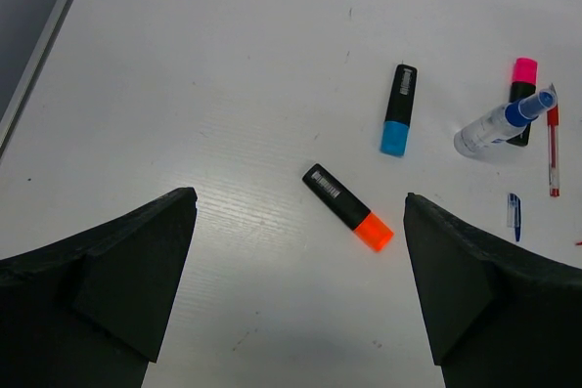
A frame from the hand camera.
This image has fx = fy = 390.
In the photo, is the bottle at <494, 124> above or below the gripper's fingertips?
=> above
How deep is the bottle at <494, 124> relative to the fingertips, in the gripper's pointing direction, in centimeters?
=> about 16.5 centimeters
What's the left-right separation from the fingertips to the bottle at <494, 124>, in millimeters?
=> 171 millimeters to the right
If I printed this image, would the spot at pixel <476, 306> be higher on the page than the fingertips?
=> no
